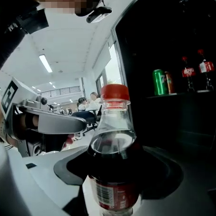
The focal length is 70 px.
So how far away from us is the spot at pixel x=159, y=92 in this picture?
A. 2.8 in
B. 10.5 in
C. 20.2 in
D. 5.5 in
B
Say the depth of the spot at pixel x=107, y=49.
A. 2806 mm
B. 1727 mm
B
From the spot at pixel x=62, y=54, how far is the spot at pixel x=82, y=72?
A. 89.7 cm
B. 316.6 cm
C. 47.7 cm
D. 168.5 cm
D
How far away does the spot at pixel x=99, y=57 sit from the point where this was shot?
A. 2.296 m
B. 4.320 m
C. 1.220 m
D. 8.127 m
A
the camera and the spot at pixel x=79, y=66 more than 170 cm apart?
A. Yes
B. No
A
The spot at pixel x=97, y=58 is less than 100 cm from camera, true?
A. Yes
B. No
B
